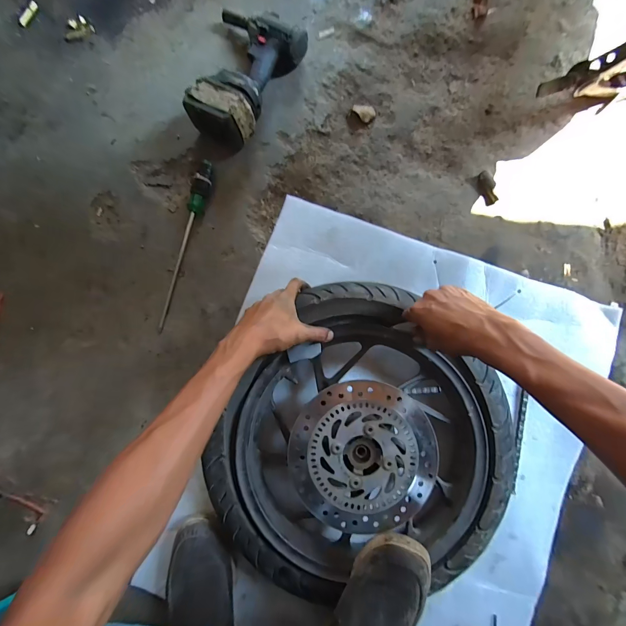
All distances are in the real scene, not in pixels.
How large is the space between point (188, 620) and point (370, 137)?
0.893 meters

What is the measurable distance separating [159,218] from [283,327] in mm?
399

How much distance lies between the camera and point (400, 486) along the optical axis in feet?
1.486

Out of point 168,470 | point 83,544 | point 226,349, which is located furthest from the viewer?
point 226,349

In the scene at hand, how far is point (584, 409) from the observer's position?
268 millimetres

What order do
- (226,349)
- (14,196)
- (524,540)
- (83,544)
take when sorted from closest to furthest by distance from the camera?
(83,544), (226,349), (524,540), (14,196)

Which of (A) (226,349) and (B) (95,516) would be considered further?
(A) (226,349)

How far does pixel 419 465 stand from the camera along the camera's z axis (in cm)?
45.5

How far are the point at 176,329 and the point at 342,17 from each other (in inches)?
29.43

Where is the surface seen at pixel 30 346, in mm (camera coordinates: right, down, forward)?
(-556, 66, 622)

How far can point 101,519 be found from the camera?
10.23 inches

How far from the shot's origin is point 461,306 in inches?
14.73

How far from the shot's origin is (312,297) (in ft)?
1.536

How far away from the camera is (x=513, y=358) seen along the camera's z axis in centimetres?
31.2

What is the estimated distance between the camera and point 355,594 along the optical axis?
42.0cm

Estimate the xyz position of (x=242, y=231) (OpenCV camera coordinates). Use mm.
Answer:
(-137, -160, 613)

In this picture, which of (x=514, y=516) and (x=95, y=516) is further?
(x=514, y=516)

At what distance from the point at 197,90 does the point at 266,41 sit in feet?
0.572

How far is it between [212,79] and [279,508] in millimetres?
751

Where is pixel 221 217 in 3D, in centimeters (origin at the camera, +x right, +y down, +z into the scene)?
(-18.1, -18.9, 61.9)

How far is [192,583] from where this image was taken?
482 millimetres

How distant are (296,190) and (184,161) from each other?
0.780ft

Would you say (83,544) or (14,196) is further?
(14,196)
